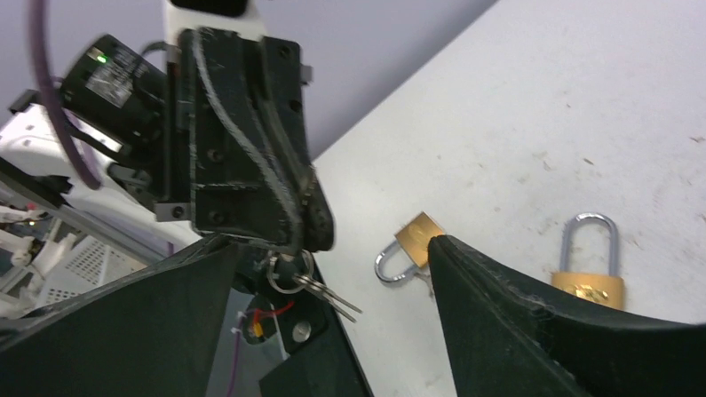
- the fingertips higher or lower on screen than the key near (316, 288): higher
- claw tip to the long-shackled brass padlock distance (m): 0.304
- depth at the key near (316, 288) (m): 0.548
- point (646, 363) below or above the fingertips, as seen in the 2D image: below
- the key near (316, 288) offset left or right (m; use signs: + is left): +0.027
